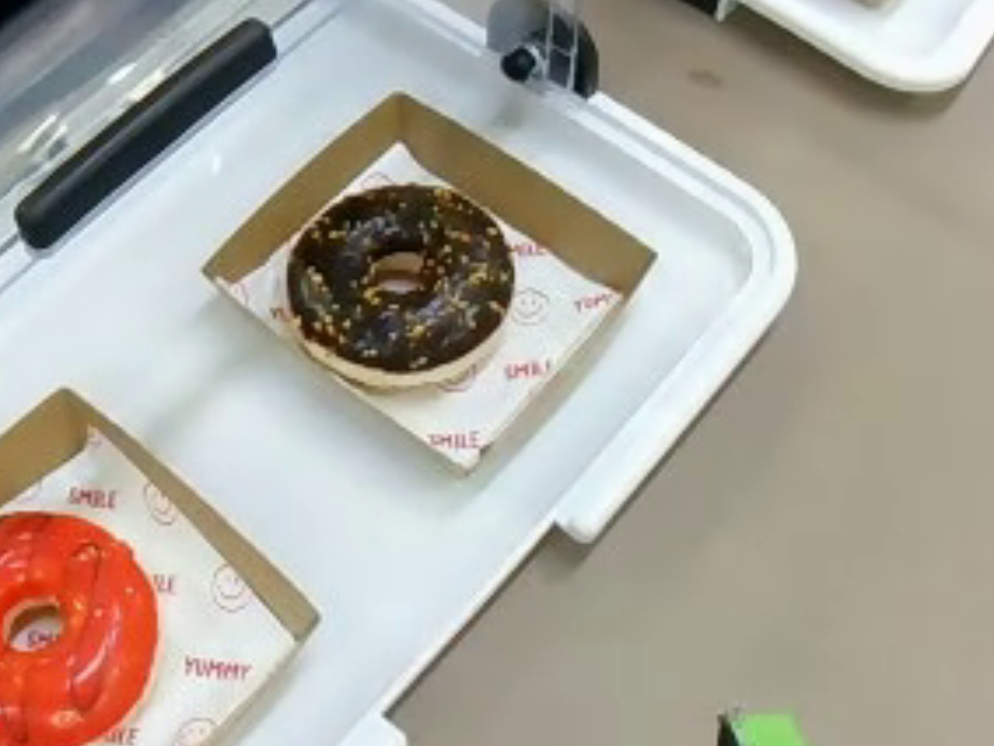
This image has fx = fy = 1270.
Operator: To tow the chocolate donut @ <397, 278> farther from the red donut @ <33, 565>, which way should the robot drag it, left or right?
Robot: Right
Operator: If the picture were flipped upside down, would the red donut @ <33, 565> be above the chocolate donut @ <397, 278>?
Robot: Yes
Operator: In the camera's view, which way would the chocolate donut @ <397, 278> need to slide to line up with the red donut @ <33, 565>: right or left?
Robot: Left
